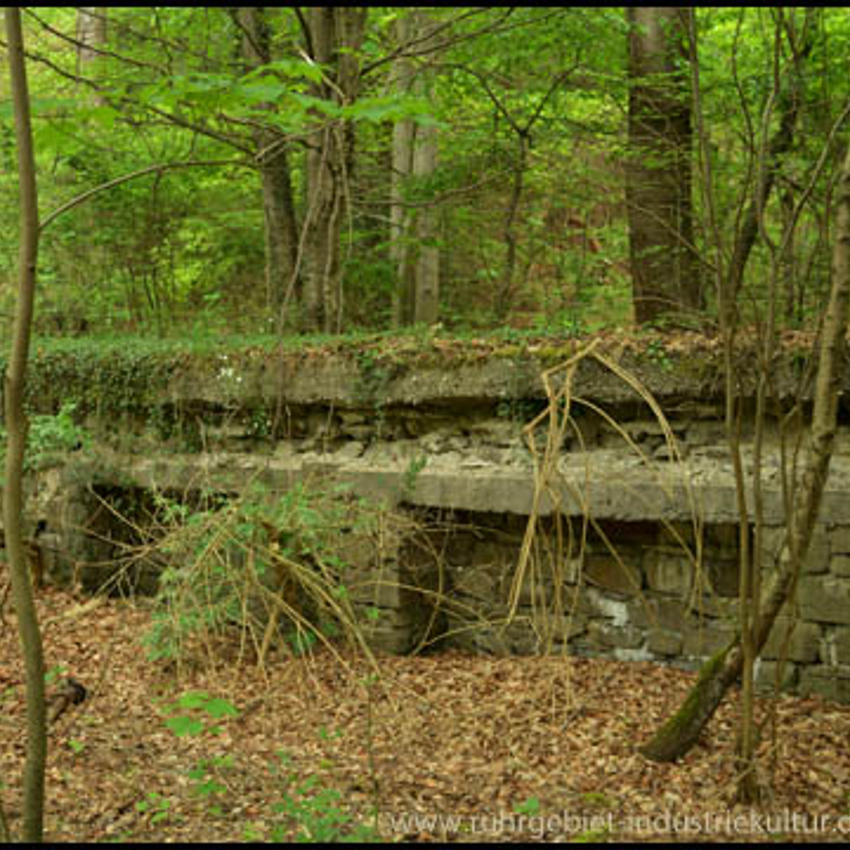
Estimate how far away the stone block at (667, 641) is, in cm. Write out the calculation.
Edges: (646, 642), (682, 642)
True span ≈ 21.8 cm
Span in pixels = 682 − 646 = 36 px
Focal length ≈ 820 px
Depth = focal length × true span ÷ span in pixels = 820 × 21.8 ÷ 36 = 496.6 cm
